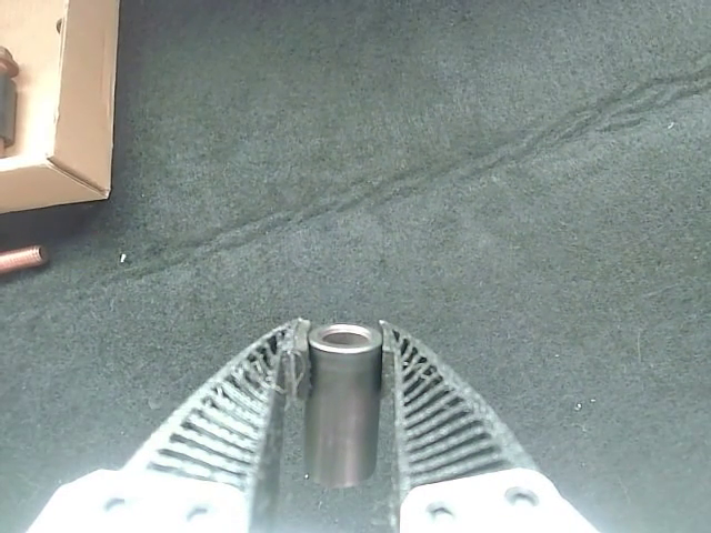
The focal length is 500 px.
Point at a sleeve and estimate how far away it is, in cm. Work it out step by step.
Position in the image: (343, 410)
Opposite edges: (337, 487), (348, 324)
Span in the image = √((348 - 337)² + (487 - 324)²) = 163 px
Real span ≈ 4.0 cm
Distance from the camera = focal length · real span / span in the image = 500 · 4.0 / 163 = 12.3 cm
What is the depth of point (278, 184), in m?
0.237
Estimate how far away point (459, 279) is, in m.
0.209
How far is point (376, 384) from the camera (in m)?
0.123
